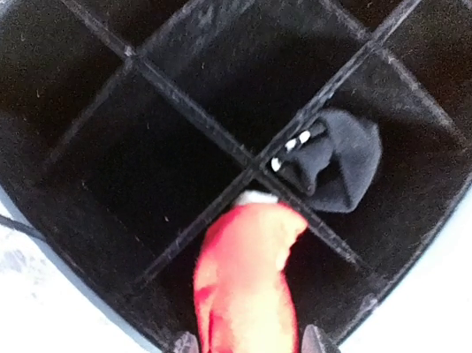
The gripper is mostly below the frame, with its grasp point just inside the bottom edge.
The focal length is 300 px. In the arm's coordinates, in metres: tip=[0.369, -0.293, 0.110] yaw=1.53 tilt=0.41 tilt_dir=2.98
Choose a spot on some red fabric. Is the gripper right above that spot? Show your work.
Red fabric: at (246, 314)
Where the gripper would land: (246, 307)
Offset right in the image ≈ 0.000 m
Offset up in the image ≈ -0.004 m
Image right, in the arm's axes = (cos(yaw), sin(yaw)) = (cos(1.53), sin(1.53)) = (0.041, 0.999)
Image up, in the arm's axes = (-sin(yaw), cos(yaw)) = (-0.999, 0.041)
Move = offset right · image right + offset up · image up = 0.000 · (0.041, 0.999) + (-0.004) · (-0.999, 0.041) = (0.004, 0.000) m
Goal = tip + move = (0.369, -0.293) + (0.004, 0.000) = (0.373, -0.293) m
Distance to move = √(0.004² + 0.000²) = 0.004 m
Lined up (within 0.02 m)? 0.004 < 0.02, so yes
